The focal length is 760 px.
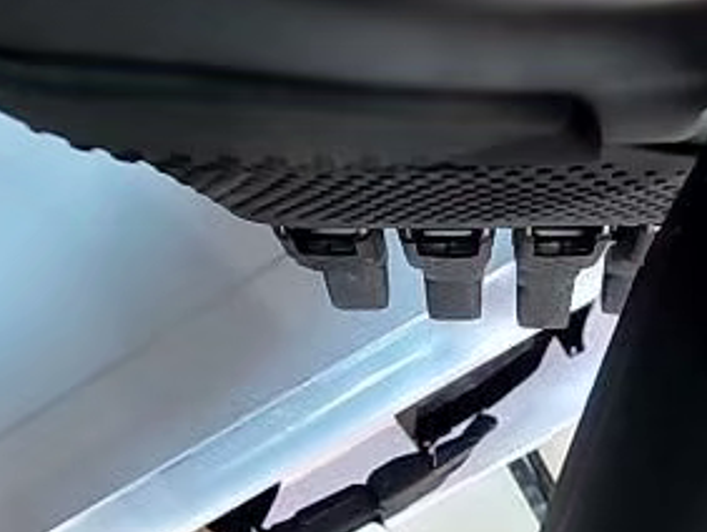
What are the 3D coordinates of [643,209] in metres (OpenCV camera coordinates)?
(0.034, -0.007, 0.087)

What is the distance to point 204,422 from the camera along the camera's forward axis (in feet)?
0.885

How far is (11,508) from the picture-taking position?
0.946ft

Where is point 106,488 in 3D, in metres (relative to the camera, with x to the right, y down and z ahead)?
(-0.083, 0.077, 0.276)

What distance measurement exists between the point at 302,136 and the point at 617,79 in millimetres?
25

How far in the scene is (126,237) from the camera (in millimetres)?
322

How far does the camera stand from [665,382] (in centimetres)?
5.5

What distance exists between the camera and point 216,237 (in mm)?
303

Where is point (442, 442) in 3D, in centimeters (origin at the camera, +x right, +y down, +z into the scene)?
(5.3, 10.7, 45.2)

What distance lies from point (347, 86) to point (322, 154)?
10mm

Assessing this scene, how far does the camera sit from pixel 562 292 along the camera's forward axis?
0.464 feet

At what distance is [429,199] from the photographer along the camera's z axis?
9.4cm

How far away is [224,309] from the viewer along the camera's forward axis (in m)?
0.287

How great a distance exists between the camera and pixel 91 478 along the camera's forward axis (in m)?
0.280
